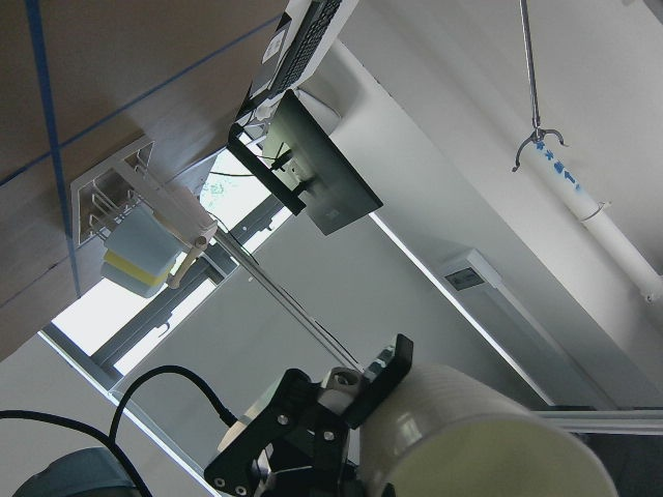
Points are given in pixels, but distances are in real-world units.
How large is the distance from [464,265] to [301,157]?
5.768ft

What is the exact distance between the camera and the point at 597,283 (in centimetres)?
251.4

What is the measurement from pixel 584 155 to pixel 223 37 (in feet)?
8.38

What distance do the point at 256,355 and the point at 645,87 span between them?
2.34 metres

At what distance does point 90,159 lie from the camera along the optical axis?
623 millimetres

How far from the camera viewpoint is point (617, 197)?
269.7cm

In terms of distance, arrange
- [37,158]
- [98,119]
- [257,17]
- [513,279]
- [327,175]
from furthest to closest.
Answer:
[513,279] → [327,175] → [257,17] → [98,119] → [37,158]

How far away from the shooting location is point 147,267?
2.210 ft

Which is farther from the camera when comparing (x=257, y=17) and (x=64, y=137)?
(x=257, y=17)

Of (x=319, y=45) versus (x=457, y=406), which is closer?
(x=457, y=406)

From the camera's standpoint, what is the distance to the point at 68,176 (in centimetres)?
61.3

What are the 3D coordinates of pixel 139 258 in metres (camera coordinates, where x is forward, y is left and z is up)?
(0.665, 0.266, -0.010)

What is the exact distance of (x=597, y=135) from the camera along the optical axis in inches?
100.32

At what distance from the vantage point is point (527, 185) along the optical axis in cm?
248.8

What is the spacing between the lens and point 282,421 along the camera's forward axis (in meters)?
0.25

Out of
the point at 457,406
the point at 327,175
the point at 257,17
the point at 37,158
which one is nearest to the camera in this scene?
the point at 457,406

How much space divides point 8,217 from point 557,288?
8.074 ft

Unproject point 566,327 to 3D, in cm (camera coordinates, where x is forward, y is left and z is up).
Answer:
(264.0, -128.3, -41.9)

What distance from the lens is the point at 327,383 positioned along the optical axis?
0.26m

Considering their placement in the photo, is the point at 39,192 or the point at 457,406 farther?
the point at 39,192

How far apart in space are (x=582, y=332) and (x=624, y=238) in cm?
53.8

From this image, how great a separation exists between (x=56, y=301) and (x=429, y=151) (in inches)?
72.53

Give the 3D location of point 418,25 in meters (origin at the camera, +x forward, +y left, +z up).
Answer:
(2.399, -0.428, 1.127)
